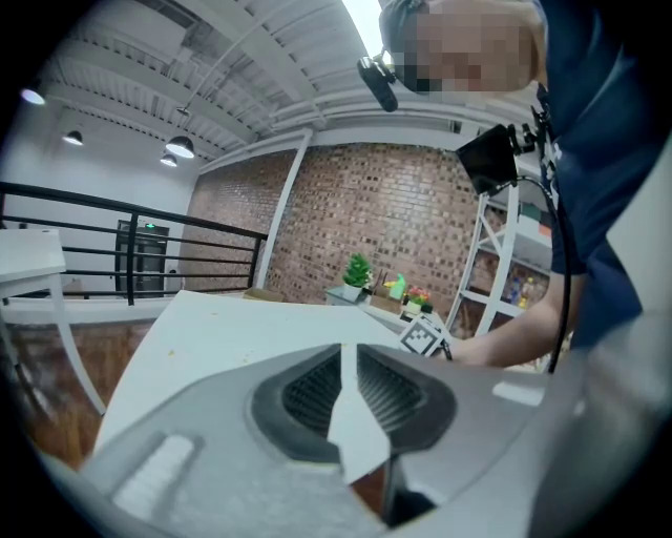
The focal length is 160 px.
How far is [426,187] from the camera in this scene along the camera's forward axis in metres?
1.316

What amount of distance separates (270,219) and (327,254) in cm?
109.9

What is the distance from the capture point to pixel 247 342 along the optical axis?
0.338 m

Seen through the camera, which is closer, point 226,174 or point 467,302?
point 467,302

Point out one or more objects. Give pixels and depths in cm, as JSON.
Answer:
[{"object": "brick wall", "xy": [368, 221], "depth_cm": 154.5}]

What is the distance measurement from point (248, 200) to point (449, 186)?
289.6cm

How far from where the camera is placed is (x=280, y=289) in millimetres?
1961

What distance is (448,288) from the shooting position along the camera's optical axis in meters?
1.218

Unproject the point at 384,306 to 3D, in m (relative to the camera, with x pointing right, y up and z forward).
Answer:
(0.278, -0.247, 0.934)

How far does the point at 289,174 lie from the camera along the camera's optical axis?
180.8 cm

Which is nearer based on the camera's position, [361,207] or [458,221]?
[458,221]

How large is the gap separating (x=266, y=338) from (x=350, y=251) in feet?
4.296

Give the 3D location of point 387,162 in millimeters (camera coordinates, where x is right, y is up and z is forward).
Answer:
(516, 1104, 1471)

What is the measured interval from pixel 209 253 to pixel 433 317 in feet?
13.643

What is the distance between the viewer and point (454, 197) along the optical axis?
1212 mm

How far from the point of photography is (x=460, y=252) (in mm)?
1188

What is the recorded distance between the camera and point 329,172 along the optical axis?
69.06 inches

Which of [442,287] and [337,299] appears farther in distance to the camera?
[442,287]
